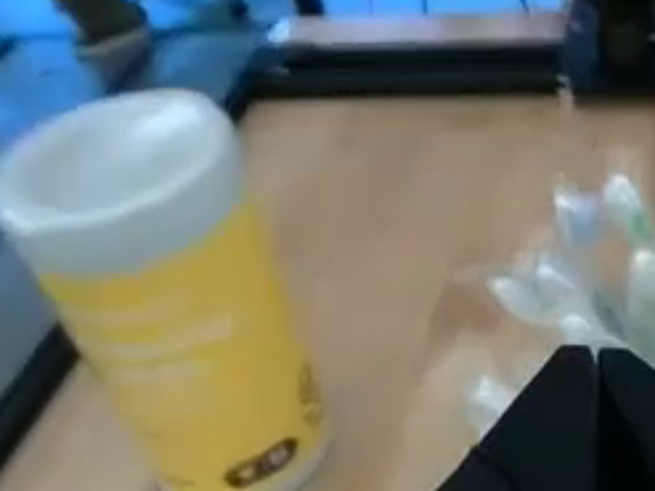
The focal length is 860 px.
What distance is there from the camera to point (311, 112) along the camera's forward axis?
2.740 ft

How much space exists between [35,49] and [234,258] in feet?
10.288

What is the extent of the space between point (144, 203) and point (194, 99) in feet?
0.251

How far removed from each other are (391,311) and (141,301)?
23.9 centimetres

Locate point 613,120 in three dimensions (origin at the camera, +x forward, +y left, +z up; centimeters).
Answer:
(71.4, -24.8, 10.8)

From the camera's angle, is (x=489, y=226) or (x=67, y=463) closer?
(x=67, y=463)

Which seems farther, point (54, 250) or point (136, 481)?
point (136, 481)

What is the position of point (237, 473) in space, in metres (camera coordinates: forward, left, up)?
(0.476, 0.045, -0.121)

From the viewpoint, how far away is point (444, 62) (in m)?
0.823

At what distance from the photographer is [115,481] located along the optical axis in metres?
0.548

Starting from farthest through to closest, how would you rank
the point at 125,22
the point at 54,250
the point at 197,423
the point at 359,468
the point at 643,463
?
the point at 125,22
the point at 359,468
the point at 197,423
the point at 54,250
the point at 643,463

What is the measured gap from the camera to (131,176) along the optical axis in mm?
392

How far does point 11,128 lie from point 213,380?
262.8 centimetres

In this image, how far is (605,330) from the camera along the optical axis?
36.6 cm

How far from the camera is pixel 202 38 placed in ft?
10.166

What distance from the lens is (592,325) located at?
363 mm

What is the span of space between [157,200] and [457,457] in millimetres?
233

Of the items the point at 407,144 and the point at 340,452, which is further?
the point at 407,144

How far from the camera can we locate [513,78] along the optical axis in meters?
0.775

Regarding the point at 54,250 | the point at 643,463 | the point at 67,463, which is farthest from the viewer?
the point at 67,463

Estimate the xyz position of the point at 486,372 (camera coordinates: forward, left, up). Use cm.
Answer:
(53.7, -10.1, -8.1)

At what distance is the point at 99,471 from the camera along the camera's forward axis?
0.556 meters

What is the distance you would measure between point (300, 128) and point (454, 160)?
0.542 ft
